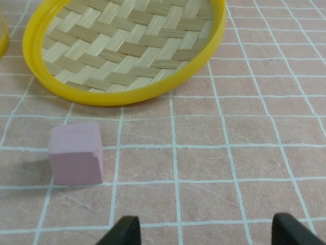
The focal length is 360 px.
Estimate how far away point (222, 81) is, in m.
0.40
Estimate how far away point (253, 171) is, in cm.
29.5
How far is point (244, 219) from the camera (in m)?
0.26
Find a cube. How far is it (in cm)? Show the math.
Position in the image: (76, 153)
Edge pixels: (74, 123), (77, 185)
Size in the image = √((77 − 74)² + (185 − 123)²) = 62 px
Real size ≈ 4.7 cm
Depth = focal length × real size ÷ size in the image = 360 × 4.7 ÷ 62 = 27.3 cm
